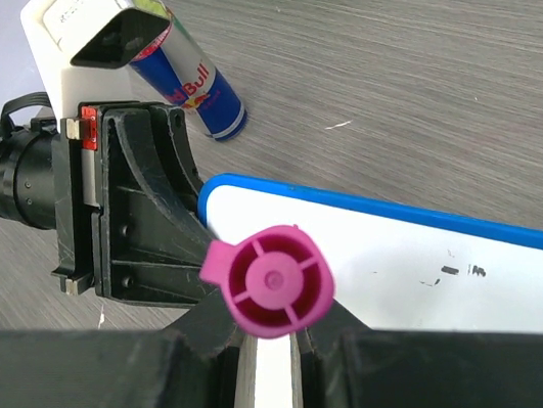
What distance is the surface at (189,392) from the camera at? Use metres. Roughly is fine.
0.04 metres from the camera.
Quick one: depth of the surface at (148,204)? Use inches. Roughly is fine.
I'd say 8 inches.
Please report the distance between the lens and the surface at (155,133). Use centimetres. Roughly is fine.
The surface at (155,133) sits about 22 centimetres away.
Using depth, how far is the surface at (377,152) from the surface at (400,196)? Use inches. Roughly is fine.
About 2 inches.
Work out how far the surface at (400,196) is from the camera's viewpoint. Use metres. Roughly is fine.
It's 0.31 metres away.
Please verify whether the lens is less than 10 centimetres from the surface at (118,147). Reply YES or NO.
NO
